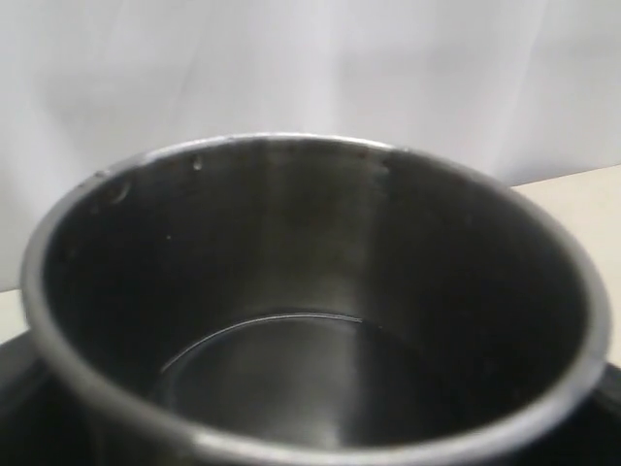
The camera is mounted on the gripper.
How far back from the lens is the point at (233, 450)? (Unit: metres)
0.050 m
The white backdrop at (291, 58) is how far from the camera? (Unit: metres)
0.299 m
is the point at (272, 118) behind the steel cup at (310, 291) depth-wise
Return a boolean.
true
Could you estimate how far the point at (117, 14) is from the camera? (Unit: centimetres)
23.9 cm
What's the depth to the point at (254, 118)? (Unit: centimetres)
30.7 cm
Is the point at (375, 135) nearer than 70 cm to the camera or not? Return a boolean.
true
